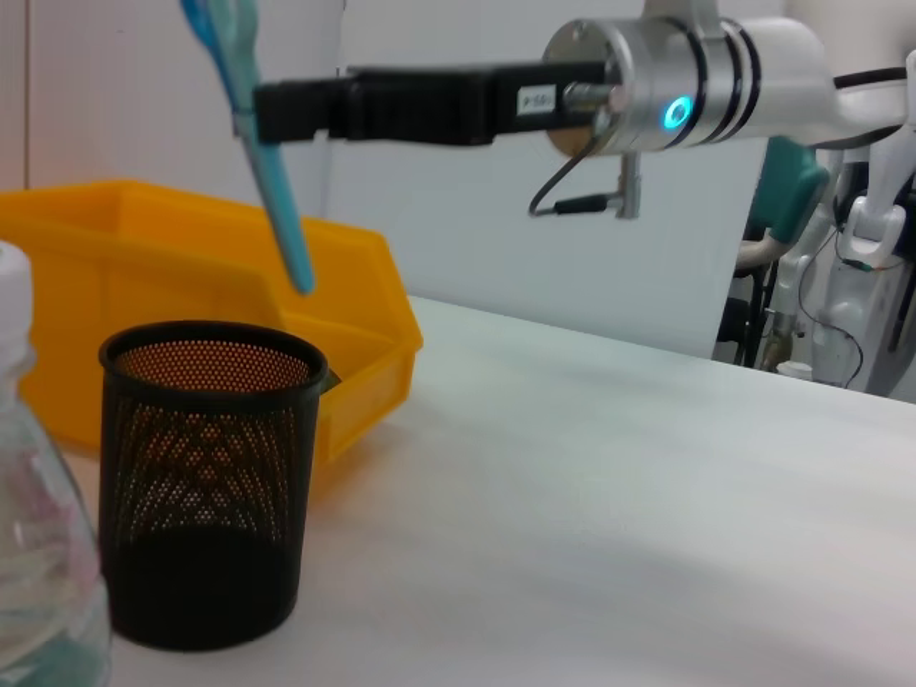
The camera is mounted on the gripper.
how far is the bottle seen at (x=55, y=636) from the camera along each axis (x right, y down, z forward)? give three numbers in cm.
[-7.0, 5.1, 15.6]
